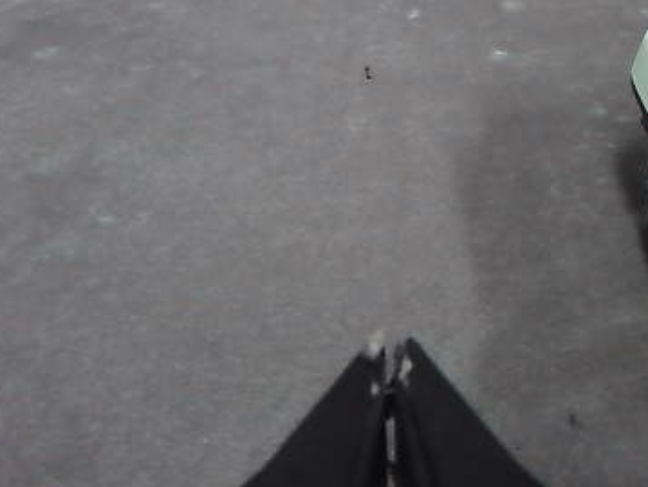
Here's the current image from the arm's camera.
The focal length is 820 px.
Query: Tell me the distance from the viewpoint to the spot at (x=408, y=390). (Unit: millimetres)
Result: Estimated at 103 millimetres.
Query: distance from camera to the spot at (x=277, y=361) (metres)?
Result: Approximately 0.296 metres.
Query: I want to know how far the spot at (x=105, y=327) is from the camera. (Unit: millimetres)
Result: That's 323 millimetres.
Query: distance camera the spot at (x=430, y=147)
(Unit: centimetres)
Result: Roughly 39.1 centimetres from the viewpoint.
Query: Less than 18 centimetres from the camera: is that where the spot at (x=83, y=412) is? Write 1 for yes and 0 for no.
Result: 0
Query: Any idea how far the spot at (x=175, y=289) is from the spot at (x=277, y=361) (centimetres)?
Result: ~6.2 centimetres
